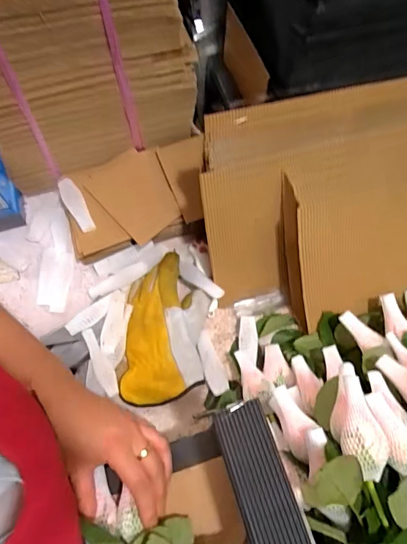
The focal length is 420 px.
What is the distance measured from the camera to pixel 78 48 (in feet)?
1.591

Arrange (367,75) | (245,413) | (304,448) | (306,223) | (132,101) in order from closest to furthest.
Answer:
(245,413), (304,448), (367,75), (306,223), (132,101)

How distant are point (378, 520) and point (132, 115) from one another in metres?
0.553

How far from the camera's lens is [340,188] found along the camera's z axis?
48.7 cm

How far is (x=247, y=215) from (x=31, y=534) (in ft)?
1.293

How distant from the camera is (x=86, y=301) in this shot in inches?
23.12

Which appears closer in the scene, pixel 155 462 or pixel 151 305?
pixel 155 462

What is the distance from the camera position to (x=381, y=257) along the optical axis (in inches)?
20.93

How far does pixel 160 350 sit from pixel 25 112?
1.133ft

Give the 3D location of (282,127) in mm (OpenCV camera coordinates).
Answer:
(87, -159, 458)

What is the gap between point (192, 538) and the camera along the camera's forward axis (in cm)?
37.5

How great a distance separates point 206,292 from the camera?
54.8 centimetres

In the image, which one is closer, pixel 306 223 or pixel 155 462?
pixel 155 462

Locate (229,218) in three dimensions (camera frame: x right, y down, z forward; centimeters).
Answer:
(3.3, -6.7, 52.1)

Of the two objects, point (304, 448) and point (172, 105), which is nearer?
point (304, 448)

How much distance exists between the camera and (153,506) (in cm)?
36.5

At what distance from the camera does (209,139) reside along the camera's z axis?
1.470ft

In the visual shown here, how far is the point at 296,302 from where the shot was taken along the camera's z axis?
563 mm

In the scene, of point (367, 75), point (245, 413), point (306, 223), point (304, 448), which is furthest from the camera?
point (306, 223)

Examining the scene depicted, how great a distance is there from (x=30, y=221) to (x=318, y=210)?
1.400 ft

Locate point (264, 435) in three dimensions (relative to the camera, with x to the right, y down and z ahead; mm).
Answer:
(46, 124, 316)
